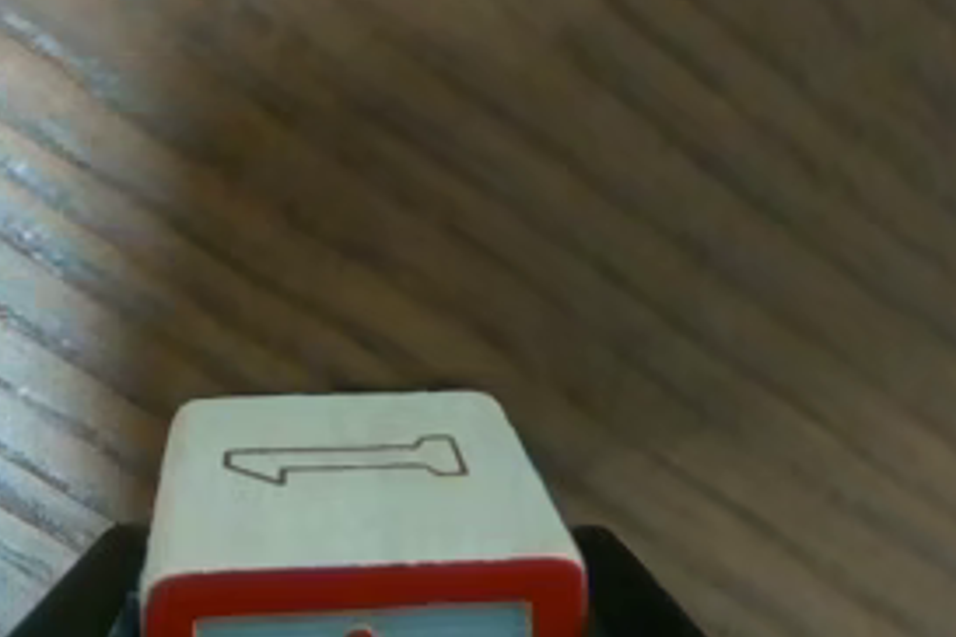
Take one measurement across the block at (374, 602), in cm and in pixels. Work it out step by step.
True size ≈ 2.9 cm
Edges: (141, 602), (583, 602)
Size in pixels = 583 − 141 = 442 px
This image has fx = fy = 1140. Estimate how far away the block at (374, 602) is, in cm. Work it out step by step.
Depth = focal length × true size / size in pixels = 1140 × 2.9 / 442 = 7.5 cm
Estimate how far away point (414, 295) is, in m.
0.11
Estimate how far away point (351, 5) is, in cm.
10.1
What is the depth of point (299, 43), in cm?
10.1
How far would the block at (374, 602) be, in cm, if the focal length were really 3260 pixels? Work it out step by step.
Depth = focal length × true size / size in pixels = 3260 × 2.9 / 442 = 21.4 cm
